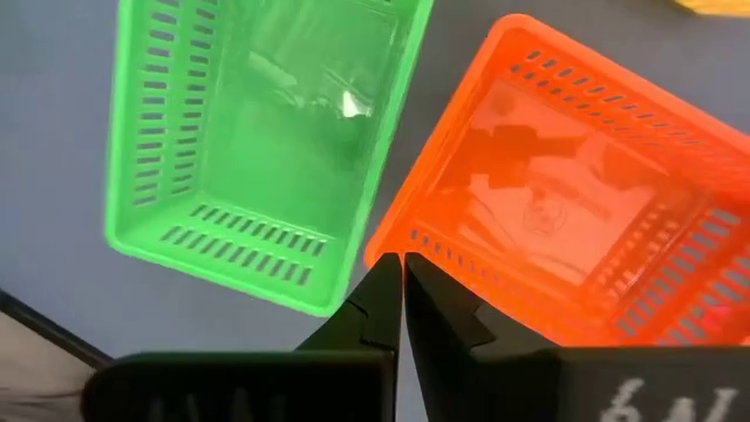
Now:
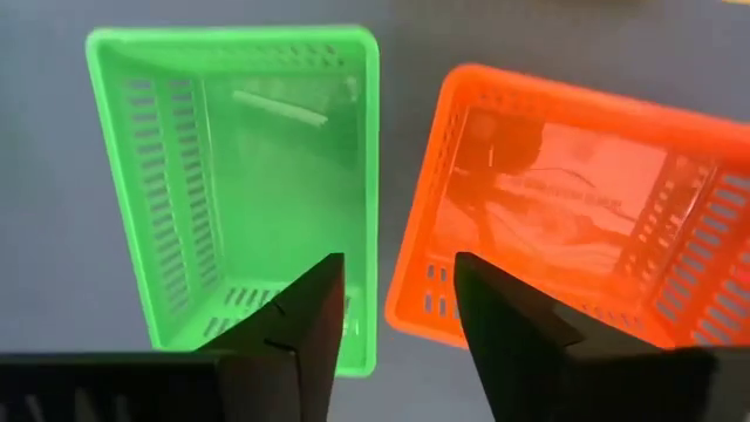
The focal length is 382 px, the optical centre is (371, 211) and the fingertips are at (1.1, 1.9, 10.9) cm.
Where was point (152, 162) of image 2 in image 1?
[159, 68]
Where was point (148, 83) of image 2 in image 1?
out of view
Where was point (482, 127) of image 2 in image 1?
[503, 104]
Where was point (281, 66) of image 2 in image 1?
out of view
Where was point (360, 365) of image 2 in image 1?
[322, 305]
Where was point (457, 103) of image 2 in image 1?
[494, 62]
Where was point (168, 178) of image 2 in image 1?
[168, 91]
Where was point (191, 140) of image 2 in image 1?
[202, 61]
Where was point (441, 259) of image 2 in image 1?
[426, 227]
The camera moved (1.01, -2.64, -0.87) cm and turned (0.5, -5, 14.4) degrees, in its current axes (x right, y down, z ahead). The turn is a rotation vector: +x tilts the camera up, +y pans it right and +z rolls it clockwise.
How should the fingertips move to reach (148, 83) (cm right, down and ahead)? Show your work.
In image 1: out of view, so can't triangulate
Depth ≈ 15.9 cm
Right of the camera = (x - centre x) × depth / focal length = (148 - 371) × 15.9 / 382 = -9.3 cm
Down from the camera = (y - centre y) × depth / focal length = (83 - 211) × 15.9 / 382 = -5.3 cm
From the fingertips = (right, down, depth) - fingertips = (-9.3, -5.3, 15.9) - (1.1, 1.9, 10.9) = (-10.4, -7.2, 5.0) cm
Would the fingertips close on that exact spot? no
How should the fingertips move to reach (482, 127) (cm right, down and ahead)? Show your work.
In image 1: (503, 104)
Lens distortion: small
Without the rotation = (503, 104) rotated by (-0.5, 5, -14.4) degrees = (509, 70)
Disparity in y = 70 - 127 = -57 px
Pixels from centre = 70 - 211 = -141 px
Depth = (focal length × move down - pixels from centre × move ahead) / disparity = (382 × (-2.64) - (-141) × (-0.87)) / (-57) = (-1008.48 - 122.67) / (-57) = -1131.15 / (-57) = 19.8 cm
Right of the camera = (x - centre x) × depth / focal length = (482 - 371) × 19.8 / 382 = 5.8 cm
Down from the camera = (y - centre y) × depth / focal length = (127 - 211) × 19.8 / 382 = -4.4 cm
From the fingertips = (right, down, depth) - fingertips = (5.8, -4.4, 19.8) - (1.1, 1.9, 10.9) = (4.7, -6.3, 8.9) cm
Would the fingertips close on that exact spot? no
